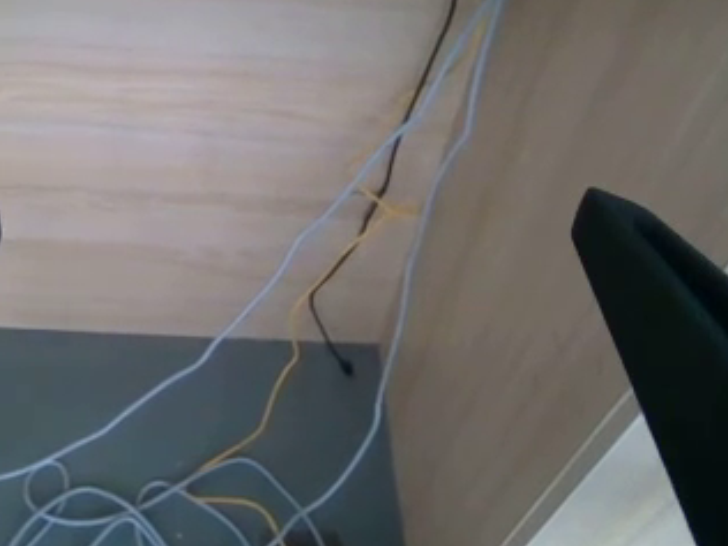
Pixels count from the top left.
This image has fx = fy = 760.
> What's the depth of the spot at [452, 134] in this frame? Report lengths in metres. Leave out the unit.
1.013
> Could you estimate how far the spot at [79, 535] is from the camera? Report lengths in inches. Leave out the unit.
41.7
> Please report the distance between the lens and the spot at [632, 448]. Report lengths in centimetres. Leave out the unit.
64.4
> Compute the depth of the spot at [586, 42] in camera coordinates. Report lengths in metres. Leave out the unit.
0.695
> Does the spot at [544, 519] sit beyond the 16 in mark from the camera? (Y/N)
Y
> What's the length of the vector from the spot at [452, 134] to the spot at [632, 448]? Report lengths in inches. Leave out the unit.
19.4
